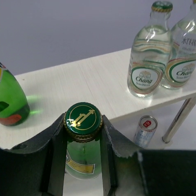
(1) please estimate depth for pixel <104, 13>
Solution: 0.462m
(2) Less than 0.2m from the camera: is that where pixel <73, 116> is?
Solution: Yes
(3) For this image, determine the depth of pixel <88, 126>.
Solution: 0.111m
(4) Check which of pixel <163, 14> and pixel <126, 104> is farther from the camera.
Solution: Pixel <126, 104>
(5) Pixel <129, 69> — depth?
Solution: 0.301m
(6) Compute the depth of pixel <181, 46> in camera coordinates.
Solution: 0.269m
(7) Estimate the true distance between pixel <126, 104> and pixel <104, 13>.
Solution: 0.297m
